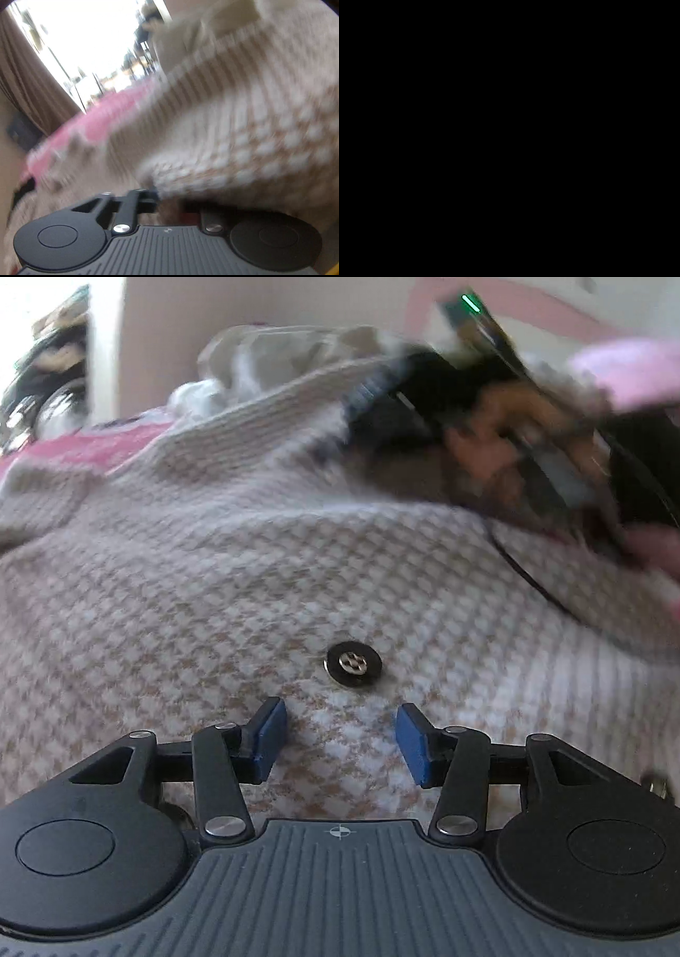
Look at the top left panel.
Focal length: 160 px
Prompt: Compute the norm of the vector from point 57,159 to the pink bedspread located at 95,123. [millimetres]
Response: 164

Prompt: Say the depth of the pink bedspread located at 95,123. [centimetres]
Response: 44.2

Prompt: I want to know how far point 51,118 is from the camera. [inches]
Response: 47.2

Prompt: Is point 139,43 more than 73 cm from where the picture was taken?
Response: yes

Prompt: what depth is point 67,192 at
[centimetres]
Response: 26.3

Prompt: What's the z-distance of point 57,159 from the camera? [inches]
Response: 14.2

